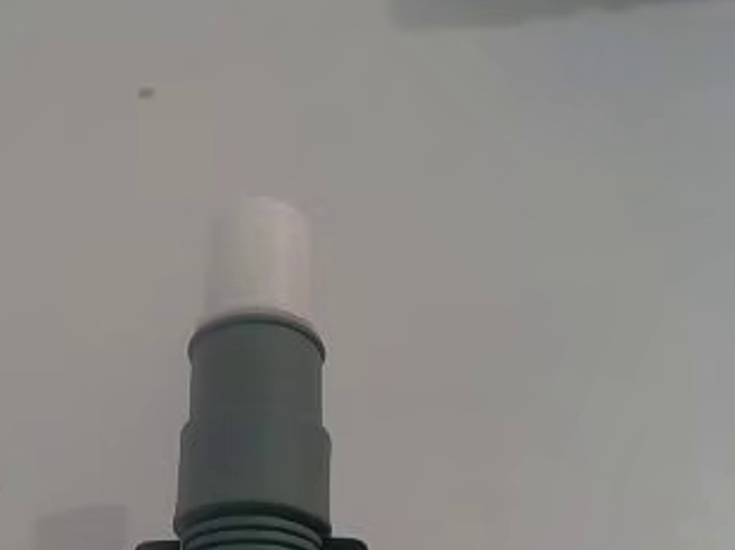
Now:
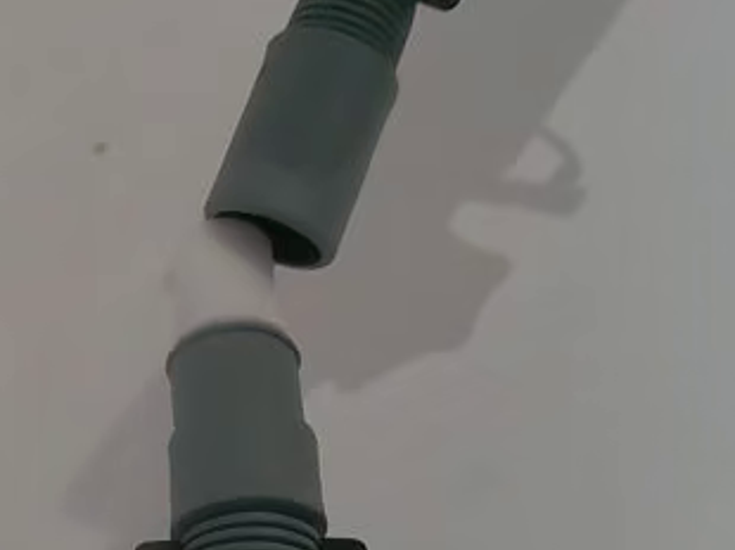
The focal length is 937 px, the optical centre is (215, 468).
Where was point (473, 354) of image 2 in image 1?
[501, 373]
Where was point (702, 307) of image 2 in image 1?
[722, 374]
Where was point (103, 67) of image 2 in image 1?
[169, 13]
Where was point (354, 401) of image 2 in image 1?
[379, 394]
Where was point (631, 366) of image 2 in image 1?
[649, 415]
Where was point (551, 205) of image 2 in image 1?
[595, 248]
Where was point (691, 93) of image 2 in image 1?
out of view
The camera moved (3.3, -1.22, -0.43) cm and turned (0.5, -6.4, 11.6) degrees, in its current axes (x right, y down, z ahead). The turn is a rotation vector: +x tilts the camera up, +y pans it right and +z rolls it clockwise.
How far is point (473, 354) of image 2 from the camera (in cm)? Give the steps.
Match in image 1: (501, 373)
Lens distortion: small
With the camera's turn undone = (501, 373) rotated by (-0.5, 6.4, -11.6) degrees = (593, 309)
Parallax in x = 593 - 473 = 120 px
Pixels from centre = 593 - 215 = 378 px
Depth = (focal length * move right - pixels from centre * move ahead) / parallax = (937 * 3.3 - 378 * (-0.43)) / 120 = (3092.1 - (-162.54)) / 120 = 3254.64 / 120 = 27.1 cm
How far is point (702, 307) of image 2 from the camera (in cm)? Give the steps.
Match in image 1: (722, 374)
Lens distortion: small
With the camera's turn undone = (722, 374) rotated by (-0.5, 6.4, -11.6) degrees = (834, 258)
Parallax in x = 834 - 702 = 132 px
Pixels from centre = 834 - 215 = 619 px
Depth = (focal length * move right - pixels from centre * move ahead) / parallax = (937 * 3.3 - 619 * (-0.43)) / 132 = (3092.1 - (-266.17)) / 132 = 3358.27 / 132 = 25.4 cm
